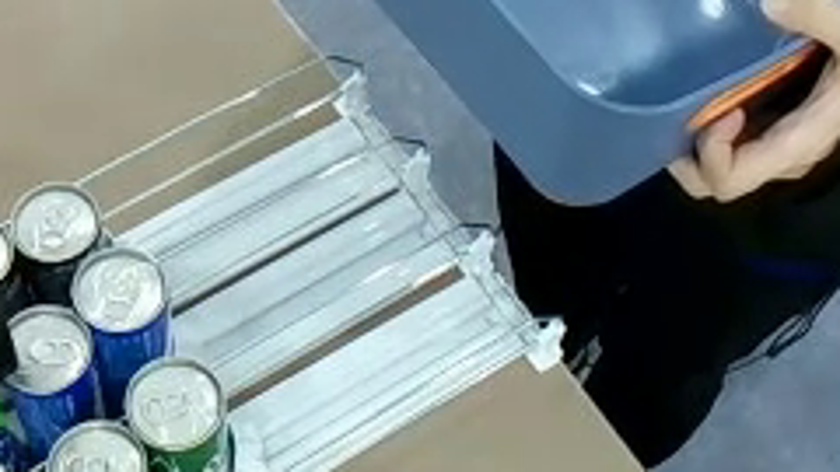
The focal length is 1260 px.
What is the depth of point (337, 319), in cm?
81.5
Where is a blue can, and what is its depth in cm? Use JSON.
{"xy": [50, 389], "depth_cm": 64.0}
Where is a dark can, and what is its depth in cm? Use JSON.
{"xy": [176, 400], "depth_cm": 64.1}
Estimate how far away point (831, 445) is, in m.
1.797
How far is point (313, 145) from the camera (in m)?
0.866
